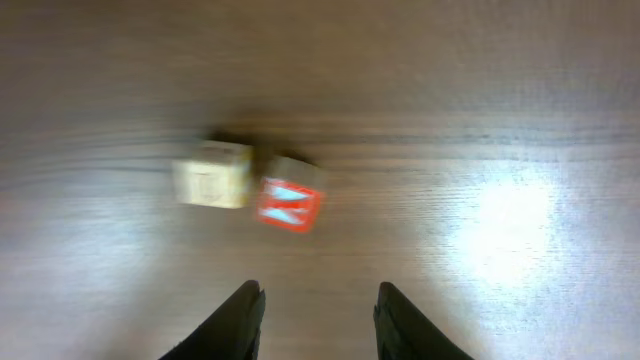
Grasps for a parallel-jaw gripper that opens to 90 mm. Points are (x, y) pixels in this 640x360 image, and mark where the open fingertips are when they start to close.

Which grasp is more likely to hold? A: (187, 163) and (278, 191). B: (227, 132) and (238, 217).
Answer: B

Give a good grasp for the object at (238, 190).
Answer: [[206, 134], [241, 215]]

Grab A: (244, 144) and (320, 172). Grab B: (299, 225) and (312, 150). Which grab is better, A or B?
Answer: B

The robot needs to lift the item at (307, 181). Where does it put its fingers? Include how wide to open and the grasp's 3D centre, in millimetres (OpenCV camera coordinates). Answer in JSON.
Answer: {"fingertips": [[254, 175], [329, 196]], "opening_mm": 52, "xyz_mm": [-16, 5, 217]}

